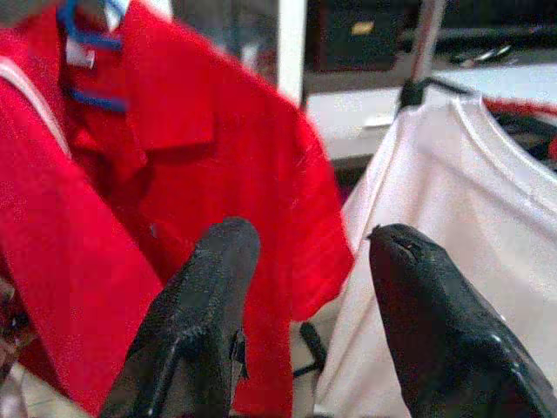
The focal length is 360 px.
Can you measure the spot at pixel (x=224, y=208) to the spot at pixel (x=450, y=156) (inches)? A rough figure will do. 8 inches
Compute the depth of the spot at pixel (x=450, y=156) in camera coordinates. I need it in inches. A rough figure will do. 12 inches
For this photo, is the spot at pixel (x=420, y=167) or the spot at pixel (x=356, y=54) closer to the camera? the spot at pixel (x=420, y=167)
